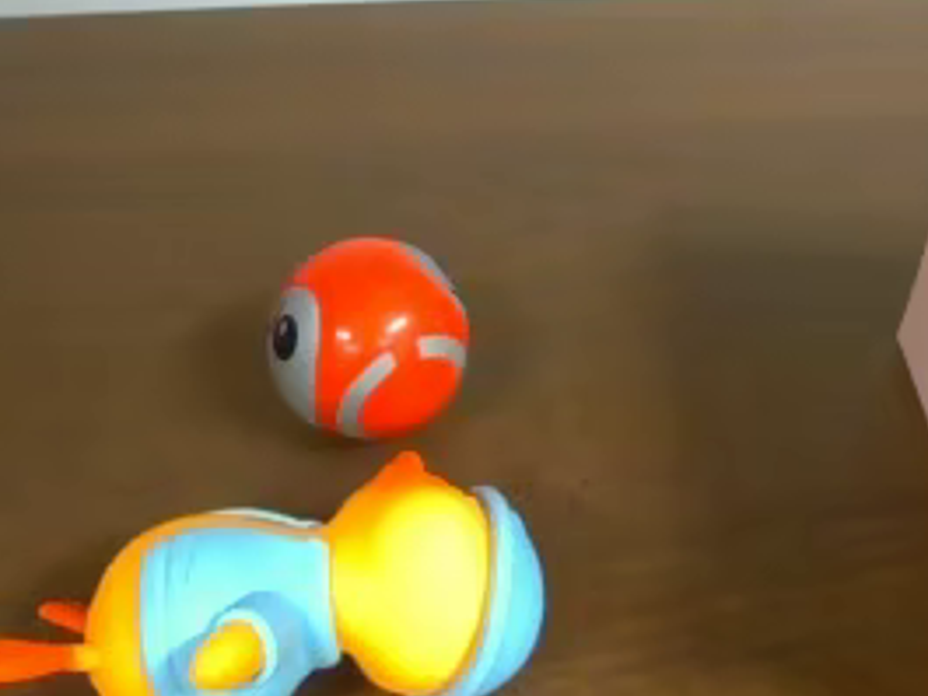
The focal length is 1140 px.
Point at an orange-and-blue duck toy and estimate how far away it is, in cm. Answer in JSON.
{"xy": [246, 592], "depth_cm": 23.7}
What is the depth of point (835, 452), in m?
0.342
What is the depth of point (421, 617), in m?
0.247
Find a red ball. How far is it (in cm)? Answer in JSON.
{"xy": [372, 320], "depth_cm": 31.1}
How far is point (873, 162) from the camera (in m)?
0.476
